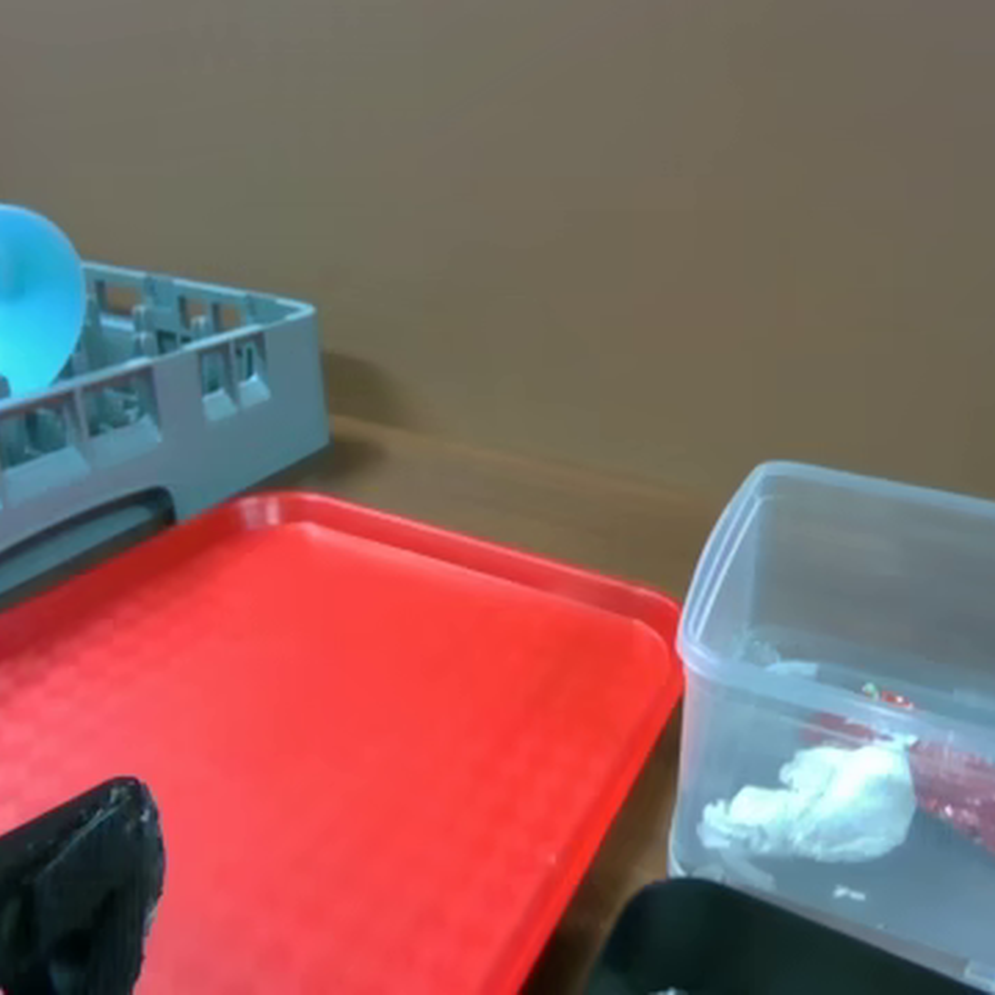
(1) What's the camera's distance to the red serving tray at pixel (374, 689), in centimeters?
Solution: Maybe 40.2 cm.
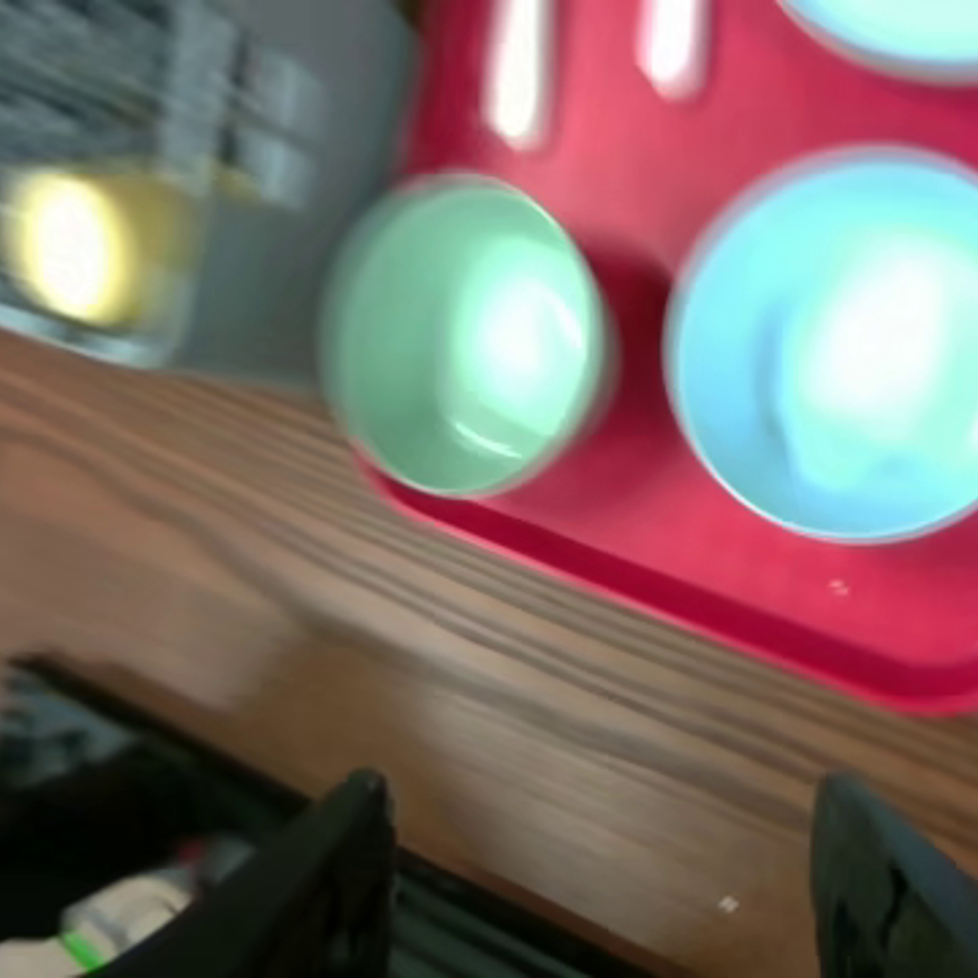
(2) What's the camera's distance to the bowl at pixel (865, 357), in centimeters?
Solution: Maybe 31.4 cm.
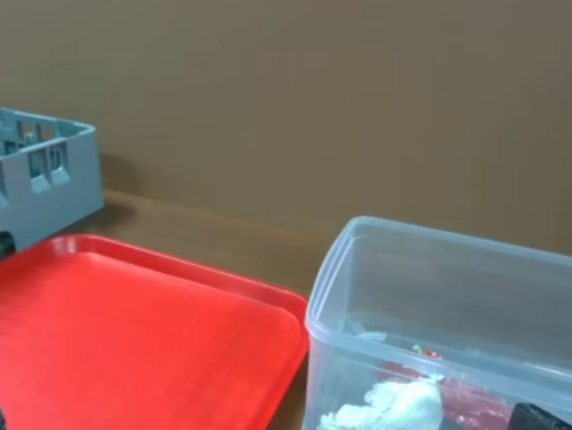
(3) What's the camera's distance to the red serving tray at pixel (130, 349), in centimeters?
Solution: Maybe 40.1 cm.
